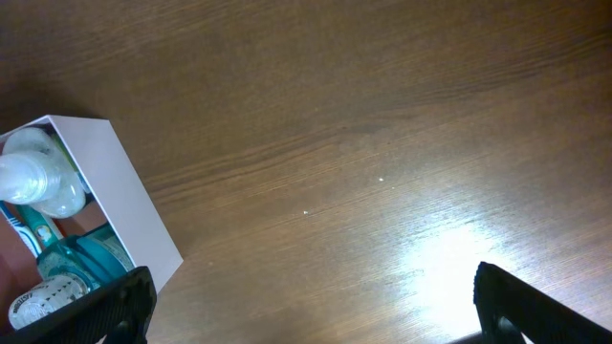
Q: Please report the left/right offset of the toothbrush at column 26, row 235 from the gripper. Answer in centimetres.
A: 31.2 cm left
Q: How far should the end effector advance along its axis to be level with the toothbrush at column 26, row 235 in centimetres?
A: 21.0 cm
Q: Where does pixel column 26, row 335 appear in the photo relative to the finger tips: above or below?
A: below
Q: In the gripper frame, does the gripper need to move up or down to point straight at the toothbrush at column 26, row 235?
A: down
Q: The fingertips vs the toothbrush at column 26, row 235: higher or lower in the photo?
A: lower
